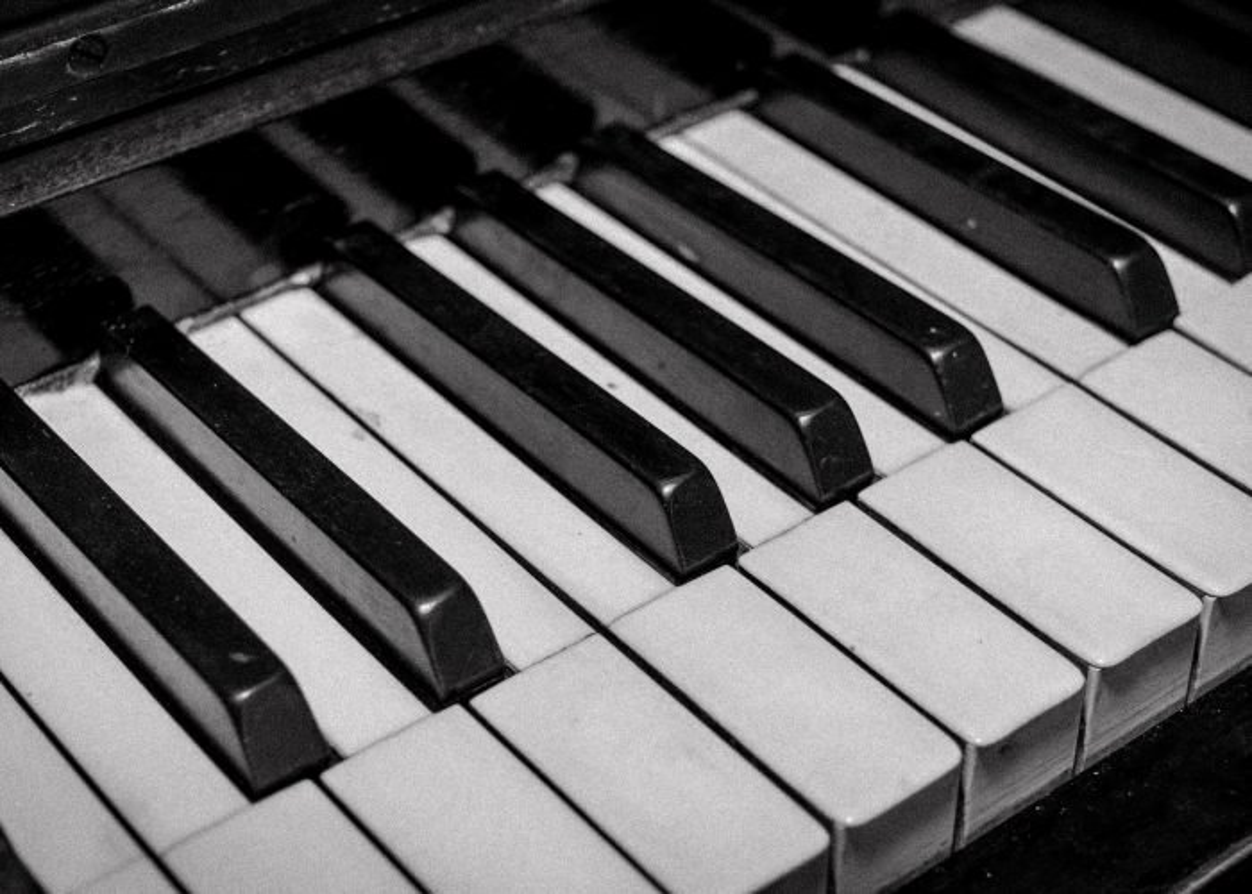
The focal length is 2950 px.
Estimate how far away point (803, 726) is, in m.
0.43
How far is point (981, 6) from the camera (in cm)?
60.1
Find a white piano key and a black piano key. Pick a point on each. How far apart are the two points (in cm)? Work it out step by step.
White piano key: pixel (458, 458), depth ≈ 48.3 cm
Black piano key: pixel (975, 197), depth ≈ 53.2 cm
Difference across the image ≈ 10.2 cm
Depth difference = 53.2 − 48.3 = 4.9 cm
Straight-line distance = √(difference across the image² + depth difference²) = √(10.2² + 4.9²) = 11.3 cm
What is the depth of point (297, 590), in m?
0.46
